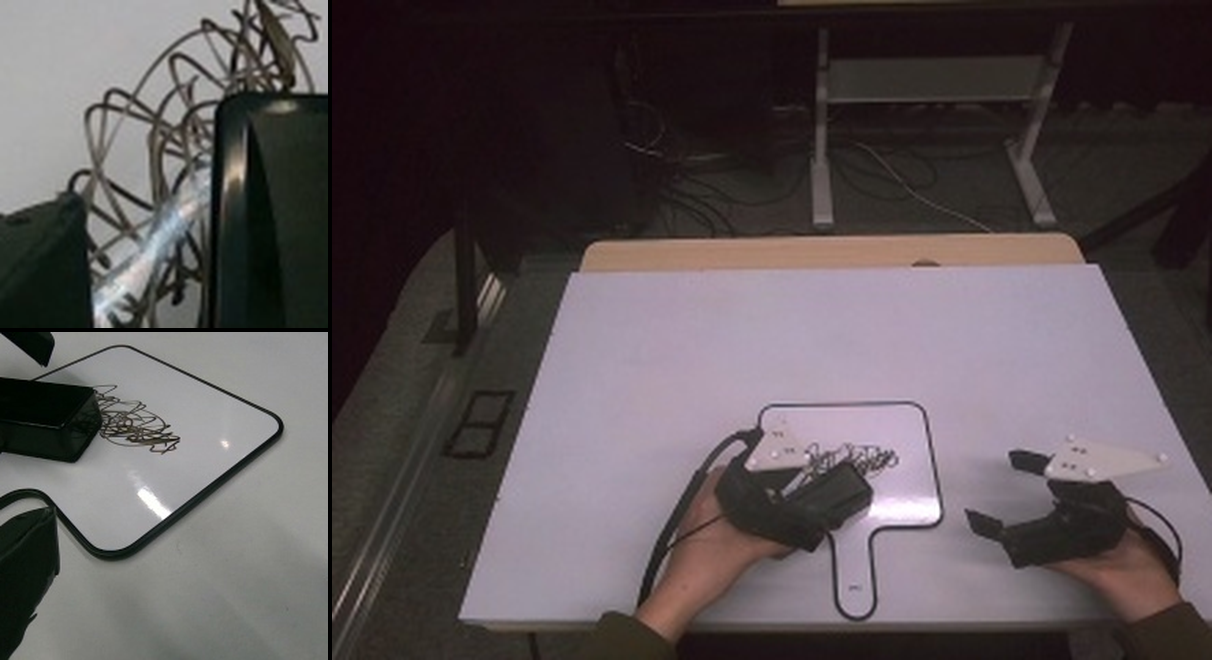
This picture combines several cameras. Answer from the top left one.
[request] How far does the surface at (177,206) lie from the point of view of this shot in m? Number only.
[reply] 0.154
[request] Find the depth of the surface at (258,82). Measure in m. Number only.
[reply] 0.174
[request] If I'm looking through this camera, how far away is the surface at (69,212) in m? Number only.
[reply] 0.094
